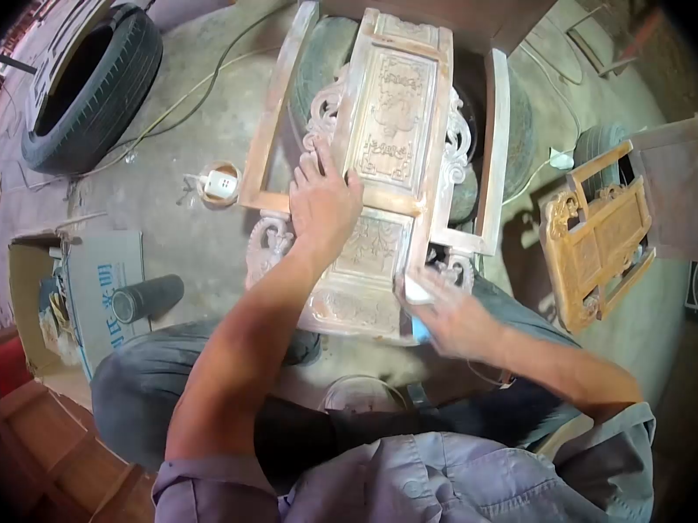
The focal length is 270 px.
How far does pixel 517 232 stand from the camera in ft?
2.120

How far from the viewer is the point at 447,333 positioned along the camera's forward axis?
338 mm

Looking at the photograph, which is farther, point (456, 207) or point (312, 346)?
point (312, 346)

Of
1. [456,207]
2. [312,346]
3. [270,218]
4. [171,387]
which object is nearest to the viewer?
[171,387]

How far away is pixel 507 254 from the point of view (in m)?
0.648

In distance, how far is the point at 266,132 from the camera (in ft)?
1.213

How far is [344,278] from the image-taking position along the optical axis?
1.301 feet

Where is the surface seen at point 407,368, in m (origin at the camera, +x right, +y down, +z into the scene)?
(0.152, 0.273, 0.638)

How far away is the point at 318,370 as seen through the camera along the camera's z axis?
616 mm

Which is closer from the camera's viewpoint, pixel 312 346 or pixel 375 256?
pixel 375 256

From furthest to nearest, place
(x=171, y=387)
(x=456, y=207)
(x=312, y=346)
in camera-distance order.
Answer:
1. (x=312, y=346)
2. (x=456, y=207)
3. (x=171, y=387)

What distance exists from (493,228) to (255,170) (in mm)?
393

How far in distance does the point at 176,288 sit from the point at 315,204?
0.407 meters

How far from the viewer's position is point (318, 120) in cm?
37.2

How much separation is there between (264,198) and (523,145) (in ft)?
1.695

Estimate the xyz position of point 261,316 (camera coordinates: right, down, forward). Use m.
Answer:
(-0.076, 0.047, 0.221)

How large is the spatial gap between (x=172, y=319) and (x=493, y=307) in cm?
73.3

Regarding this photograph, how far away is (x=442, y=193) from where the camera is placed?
15.42 inches

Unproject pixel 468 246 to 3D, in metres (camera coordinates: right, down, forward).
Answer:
(0.190, -0.025, 0.400)

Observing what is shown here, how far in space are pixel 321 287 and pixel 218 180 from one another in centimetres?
33.7

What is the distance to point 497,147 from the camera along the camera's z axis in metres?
0.387

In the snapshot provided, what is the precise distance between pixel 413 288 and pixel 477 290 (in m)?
0.215
